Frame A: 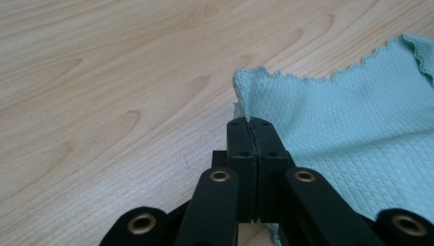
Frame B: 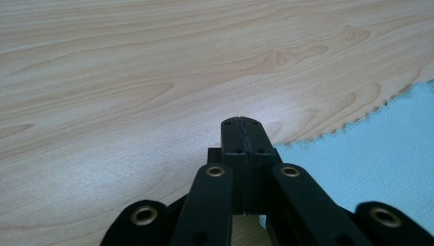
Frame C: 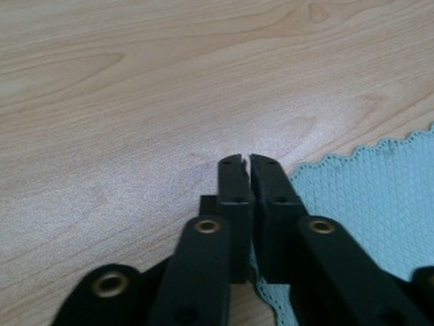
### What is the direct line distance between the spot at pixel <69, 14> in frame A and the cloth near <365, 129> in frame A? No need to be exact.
about 23 cm

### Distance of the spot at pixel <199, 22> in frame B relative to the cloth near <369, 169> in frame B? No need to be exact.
about 20 cm

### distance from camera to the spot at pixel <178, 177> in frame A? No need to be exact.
about 13 cm

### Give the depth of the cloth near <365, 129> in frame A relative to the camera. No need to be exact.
about 13 cm

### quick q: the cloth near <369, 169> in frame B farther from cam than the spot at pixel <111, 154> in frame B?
yes

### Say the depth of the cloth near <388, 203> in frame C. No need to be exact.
about 12 cm

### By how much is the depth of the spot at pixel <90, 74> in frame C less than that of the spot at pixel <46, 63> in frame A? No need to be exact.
4 cm

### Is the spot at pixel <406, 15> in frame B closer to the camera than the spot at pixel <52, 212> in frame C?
no

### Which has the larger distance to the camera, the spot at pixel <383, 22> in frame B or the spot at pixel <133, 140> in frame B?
the spot at pixel <383, 22> in frame B

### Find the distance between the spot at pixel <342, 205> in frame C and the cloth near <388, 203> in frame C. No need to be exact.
about 2 cm

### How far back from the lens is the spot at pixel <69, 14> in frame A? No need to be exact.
about 20 cm

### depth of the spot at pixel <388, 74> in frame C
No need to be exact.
about 15 cm

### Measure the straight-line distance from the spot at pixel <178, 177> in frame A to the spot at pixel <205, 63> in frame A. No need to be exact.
about 8 cm

